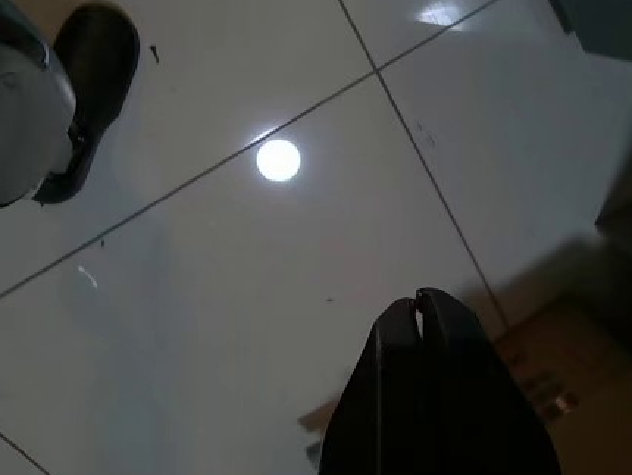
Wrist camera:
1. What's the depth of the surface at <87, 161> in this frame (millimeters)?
576 millimeters.
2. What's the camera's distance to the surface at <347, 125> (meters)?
0.634 meters.
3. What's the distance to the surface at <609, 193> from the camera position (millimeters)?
716 millimeters.
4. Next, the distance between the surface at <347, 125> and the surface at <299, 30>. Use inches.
4.4 inches.
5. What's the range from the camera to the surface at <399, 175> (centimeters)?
65.9 centimeters.
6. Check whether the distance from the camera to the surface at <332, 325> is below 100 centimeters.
Yes.
